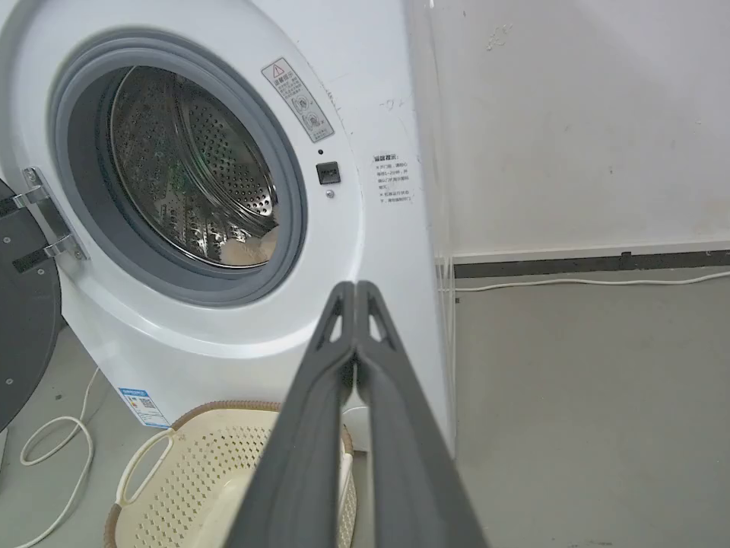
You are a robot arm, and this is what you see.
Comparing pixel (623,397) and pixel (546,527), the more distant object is pixel (623,397).
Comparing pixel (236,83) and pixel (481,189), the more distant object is pixel (481,189).
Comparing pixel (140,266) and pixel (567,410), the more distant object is pixel (567,410).
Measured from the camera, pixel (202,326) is 54.9 cm away.
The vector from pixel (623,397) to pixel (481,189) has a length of 50.2 cm.
